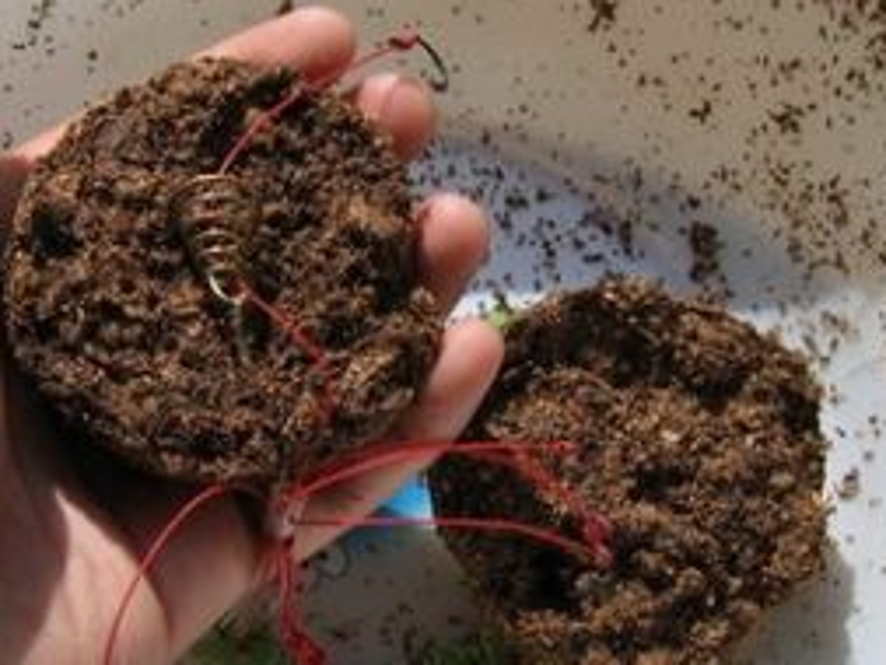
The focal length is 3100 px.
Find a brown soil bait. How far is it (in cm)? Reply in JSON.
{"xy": [218, 278], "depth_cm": 58.4}
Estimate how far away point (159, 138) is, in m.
0.59
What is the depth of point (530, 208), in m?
0.71
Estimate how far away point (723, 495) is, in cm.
64.3
